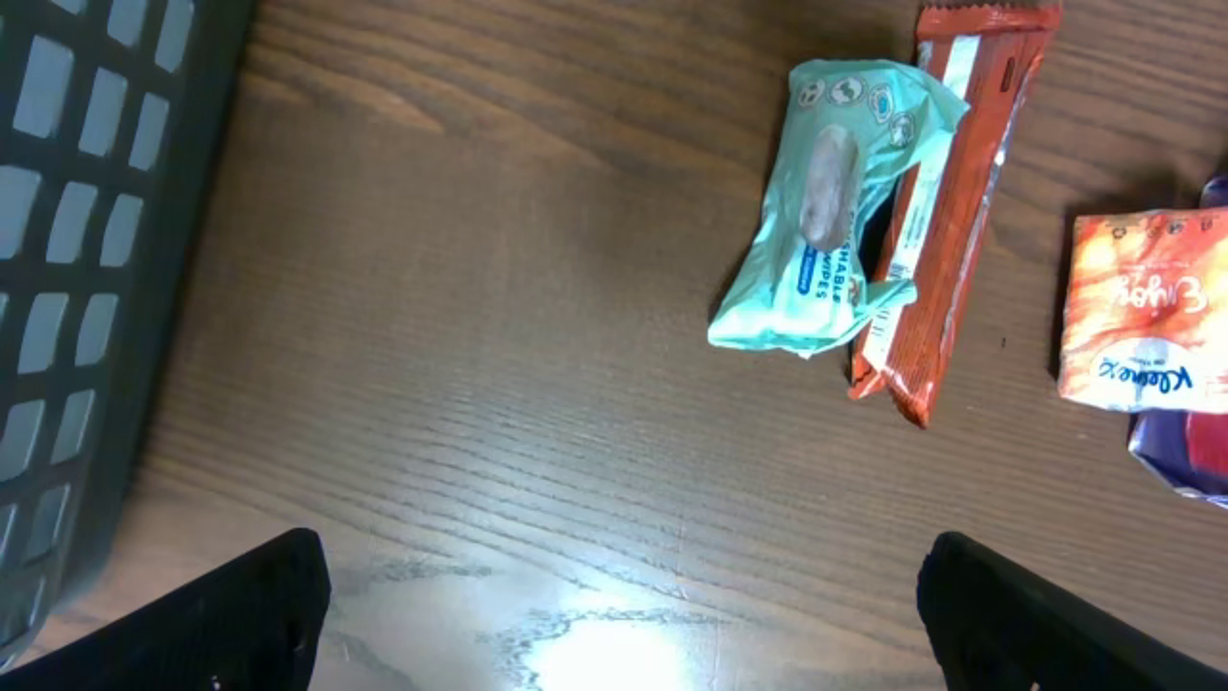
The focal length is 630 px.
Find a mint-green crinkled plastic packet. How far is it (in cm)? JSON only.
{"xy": [875, 114], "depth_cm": 22.1}
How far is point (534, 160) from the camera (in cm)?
26.5
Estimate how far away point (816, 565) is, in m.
0.273
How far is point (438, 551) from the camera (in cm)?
27.4
